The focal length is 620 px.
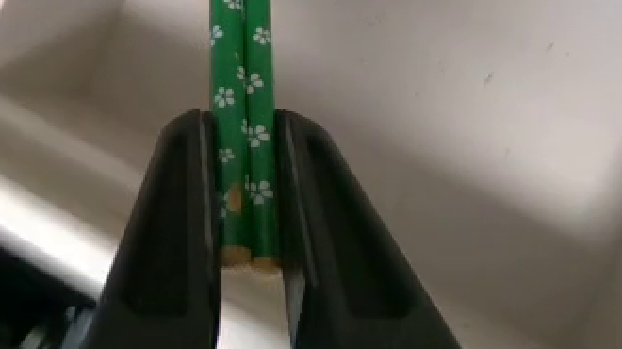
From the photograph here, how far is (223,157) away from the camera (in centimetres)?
12.3

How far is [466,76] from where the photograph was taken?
1.275 ft

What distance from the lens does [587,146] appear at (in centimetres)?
39.2

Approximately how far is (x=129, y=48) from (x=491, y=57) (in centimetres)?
21.5

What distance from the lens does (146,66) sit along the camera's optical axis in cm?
36.1

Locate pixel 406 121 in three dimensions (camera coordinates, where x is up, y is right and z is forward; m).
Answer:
(0.033, 0.056, 0.394)

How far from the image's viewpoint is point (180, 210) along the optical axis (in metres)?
0.105

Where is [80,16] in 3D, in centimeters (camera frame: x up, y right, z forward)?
(8.2, -11.9, 30.1)

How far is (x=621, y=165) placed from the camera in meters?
0.392

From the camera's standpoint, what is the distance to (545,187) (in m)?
0.397

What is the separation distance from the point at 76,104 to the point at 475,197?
0.245 m

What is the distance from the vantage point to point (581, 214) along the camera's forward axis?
39.7cm

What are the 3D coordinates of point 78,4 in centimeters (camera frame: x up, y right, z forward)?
(8.5, -11.6, 29.1)

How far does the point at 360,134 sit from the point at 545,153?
106 mm

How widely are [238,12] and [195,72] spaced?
0.231 meters

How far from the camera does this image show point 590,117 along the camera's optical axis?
15.32 inches

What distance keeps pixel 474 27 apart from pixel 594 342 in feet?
0.606

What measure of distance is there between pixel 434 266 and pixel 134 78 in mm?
218
